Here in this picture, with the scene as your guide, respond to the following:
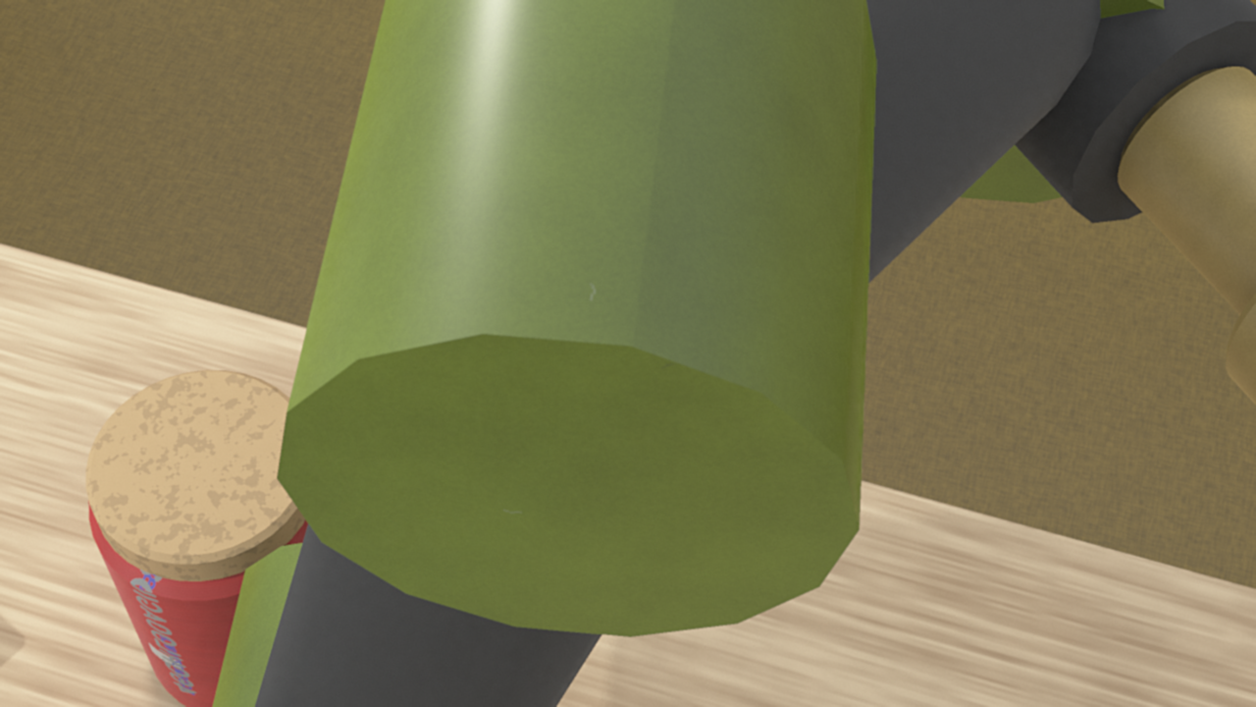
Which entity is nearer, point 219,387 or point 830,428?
point 830,428

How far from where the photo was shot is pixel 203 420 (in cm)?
60.7

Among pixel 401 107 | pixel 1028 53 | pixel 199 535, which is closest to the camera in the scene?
pixel 401 107

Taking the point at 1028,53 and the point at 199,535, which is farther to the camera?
the point at 199,535

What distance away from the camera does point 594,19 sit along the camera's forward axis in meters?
0.297

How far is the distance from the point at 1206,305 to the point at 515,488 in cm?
167.2

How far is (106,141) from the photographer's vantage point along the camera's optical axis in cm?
196.8

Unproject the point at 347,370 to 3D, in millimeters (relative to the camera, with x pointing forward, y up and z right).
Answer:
(274, -2, -40)

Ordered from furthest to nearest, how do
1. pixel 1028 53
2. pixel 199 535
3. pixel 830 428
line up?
pixel 199 535
pixel 1028 53
pixel 830 428

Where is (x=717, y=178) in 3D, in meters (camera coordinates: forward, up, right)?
(0.285, 0.026, 0.013)

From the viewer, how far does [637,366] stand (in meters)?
0.266

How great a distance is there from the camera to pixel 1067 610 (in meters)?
0.703

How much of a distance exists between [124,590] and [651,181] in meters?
0.383

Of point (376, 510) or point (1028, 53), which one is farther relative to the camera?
point (1028, 53)

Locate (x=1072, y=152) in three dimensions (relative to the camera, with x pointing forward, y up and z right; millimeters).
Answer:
(496, 52, 115)

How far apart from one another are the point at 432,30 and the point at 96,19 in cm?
186.6

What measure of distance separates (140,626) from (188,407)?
0.258 ft

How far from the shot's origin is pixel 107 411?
29.46 inches

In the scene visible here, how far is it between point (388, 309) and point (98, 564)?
1.551ft

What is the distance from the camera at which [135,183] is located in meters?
1.938

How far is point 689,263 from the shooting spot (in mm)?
274

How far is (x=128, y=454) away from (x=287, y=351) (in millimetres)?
171

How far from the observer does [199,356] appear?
76.3 centimetres
